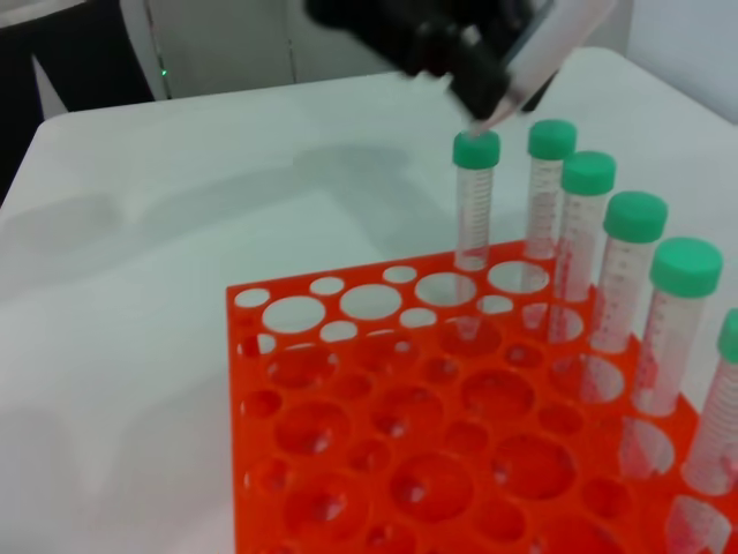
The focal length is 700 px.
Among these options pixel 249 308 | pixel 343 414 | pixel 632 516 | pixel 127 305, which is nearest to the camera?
pixel 632 516

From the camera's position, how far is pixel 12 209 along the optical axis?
21.13 inches

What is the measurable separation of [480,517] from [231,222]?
0.33 metres

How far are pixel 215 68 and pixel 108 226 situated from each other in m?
1.50

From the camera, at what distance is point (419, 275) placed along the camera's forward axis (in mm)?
336

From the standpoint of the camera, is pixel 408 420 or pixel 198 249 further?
pixel 198 249

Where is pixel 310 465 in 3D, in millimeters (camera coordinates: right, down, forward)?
(-24, 68, 256)

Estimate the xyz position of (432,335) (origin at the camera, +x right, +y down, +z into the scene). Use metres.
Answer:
(0.025, 0.025, 0.307)

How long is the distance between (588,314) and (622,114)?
1.267 feet

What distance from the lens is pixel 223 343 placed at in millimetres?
402

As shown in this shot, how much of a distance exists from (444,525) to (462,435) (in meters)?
0.04

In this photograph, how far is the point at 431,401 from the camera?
283 mm

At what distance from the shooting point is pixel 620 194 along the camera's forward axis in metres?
0.26

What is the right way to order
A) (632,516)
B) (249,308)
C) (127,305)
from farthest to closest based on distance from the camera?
(127,305) > (249,308) > (632,516)

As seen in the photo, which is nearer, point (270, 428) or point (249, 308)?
point (270, 428)

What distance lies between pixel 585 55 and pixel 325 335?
569mm

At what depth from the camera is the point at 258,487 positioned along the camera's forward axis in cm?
25.0

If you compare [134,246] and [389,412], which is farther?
[134,246]

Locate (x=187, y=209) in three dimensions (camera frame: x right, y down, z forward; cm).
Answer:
(-14.3, -5.3, 52.9)

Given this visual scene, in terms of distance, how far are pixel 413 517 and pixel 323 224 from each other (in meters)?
0.30

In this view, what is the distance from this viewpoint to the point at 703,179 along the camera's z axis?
530 mm

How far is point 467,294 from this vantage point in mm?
333

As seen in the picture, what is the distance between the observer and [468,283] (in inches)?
13.19
